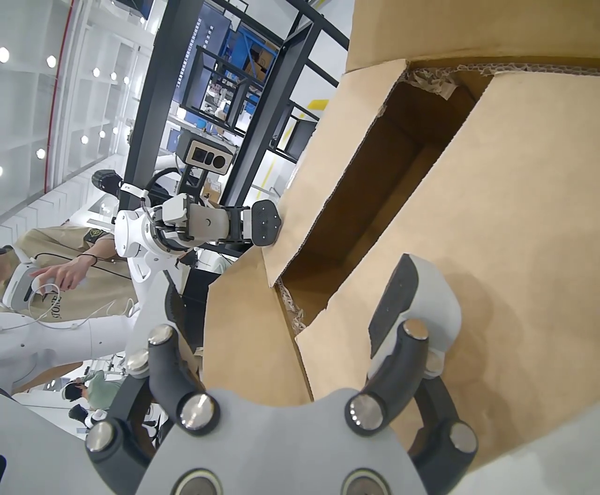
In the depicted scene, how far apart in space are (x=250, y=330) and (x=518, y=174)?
0.788ft

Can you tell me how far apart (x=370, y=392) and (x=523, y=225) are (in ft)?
0.291

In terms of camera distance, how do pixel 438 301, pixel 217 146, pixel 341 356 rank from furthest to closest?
1. pixel 217 146
2. pixel 341 356
3. pixel 438 301

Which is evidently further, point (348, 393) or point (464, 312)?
point (464, 312)

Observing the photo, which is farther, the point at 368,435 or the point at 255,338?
the point at 255,338

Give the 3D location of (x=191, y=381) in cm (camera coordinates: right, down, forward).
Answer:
(-2.9, 3.9, 6.6)

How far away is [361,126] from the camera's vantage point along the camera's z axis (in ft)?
0.616

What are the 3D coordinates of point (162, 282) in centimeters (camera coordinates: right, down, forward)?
(-5.6, 1.6, 10.0)

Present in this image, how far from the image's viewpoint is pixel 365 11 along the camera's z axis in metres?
0.196

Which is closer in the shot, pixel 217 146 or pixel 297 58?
pixel 217 146

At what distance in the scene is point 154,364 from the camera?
2.68 inches

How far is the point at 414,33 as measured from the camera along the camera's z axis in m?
0.148

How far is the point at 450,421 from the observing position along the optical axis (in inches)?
2.47

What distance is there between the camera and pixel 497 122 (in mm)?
102

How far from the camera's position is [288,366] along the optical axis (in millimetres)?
190

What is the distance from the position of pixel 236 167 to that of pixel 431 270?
1.038m

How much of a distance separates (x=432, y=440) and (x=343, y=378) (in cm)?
8.3

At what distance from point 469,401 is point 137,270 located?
1.484 feet

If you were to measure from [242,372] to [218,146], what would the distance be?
0.902 ft

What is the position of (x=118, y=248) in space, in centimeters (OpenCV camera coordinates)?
(-28.1, 0.3, 36.8)

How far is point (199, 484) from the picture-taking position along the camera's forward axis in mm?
45

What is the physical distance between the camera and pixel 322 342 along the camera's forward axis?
0.167 metres

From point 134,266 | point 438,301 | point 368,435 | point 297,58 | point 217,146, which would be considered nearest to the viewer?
point 368,435
